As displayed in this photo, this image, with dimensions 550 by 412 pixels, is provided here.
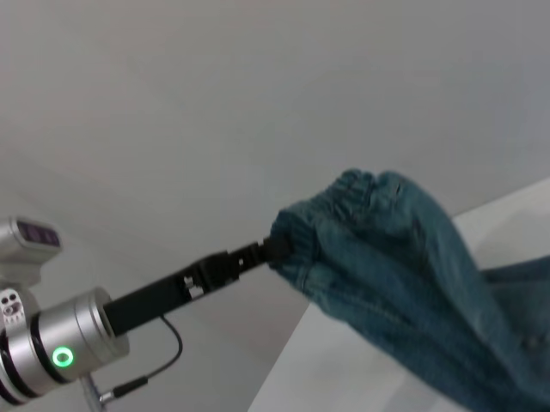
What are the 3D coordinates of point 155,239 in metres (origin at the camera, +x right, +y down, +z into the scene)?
(-0.252, 0.058, 1.026)

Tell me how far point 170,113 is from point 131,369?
53.0 cm

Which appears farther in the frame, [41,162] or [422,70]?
[41,162]

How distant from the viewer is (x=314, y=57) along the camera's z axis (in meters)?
0.515

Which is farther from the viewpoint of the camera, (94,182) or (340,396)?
(94,182)

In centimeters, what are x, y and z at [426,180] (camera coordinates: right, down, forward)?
(16.2, -3.3, 58.9)

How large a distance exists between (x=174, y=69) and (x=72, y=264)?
0.526 meters

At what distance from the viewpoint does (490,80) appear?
0.442 meters

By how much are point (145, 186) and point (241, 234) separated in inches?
7.24

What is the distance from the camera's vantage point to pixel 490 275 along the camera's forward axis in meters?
0.433

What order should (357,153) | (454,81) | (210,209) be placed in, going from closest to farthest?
1. (454,81)
2. (357,153)
3. (210,209)

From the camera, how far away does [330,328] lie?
2.352 feet

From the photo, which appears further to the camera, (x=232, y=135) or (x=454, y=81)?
(x=232, y=135)

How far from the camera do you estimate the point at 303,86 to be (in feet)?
1.823

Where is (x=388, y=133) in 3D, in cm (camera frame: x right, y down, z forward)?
(11.3, -8.1, 55.6)

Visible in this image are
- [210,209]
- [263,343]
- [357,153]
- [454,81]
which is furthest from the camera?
[263,343]

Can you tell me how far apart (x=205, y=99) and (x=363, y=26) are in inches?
10.14

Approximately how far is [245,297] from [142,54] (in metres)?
0.549

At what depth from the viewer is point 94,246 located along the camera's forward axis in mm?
1028

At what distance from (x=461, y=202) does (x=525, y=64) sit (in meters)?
0.204

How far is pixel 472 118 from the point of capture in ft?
1.592

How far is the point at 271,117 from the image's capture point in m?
0.626

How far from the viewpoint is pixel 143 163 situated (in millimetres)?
838
